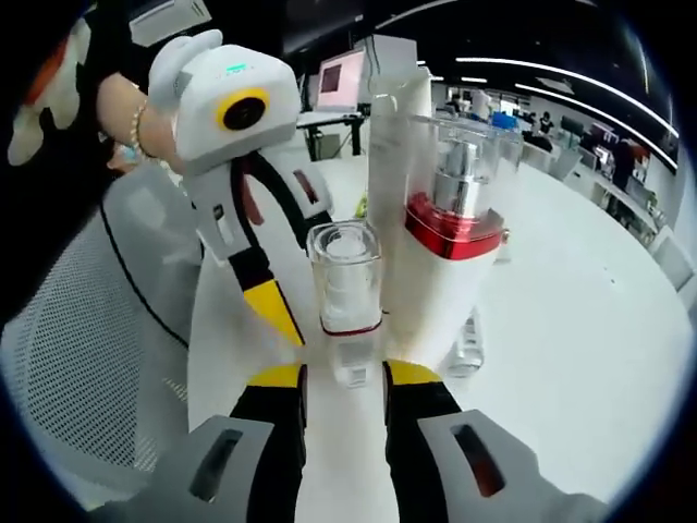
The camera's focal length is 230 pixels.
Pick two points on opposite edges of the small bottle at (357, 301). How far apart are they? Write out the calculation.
Real size ≈ 2.6 cm
Opposite edges: (319, 309), (379, 298)
Size in pixels = √((379 − 319)² + (309 − 298)²) = 61 px
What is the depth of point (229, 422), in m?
0.054
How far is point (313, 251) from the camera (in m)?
0.086
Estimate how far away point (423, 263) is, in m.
0.090
